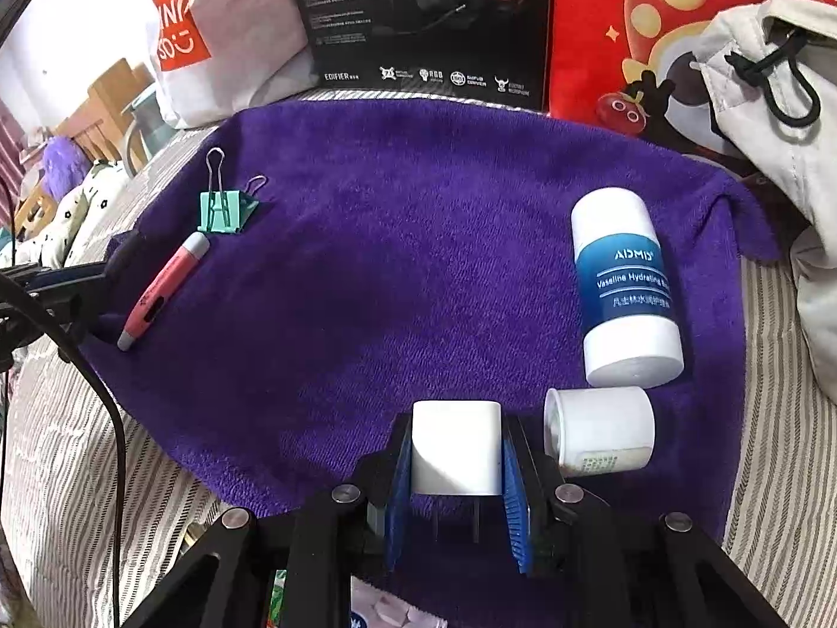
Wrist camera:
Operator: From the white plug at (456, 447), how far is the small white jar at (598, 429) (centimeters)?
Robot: 4.2 cm.
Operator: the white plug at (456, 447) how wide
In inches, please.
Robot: 1.0 in.
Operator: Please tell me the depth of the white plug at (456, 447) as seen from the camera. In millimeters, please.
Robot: 101 mm.
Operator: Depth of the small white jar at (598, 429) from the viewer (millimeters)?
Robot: 100 mm.
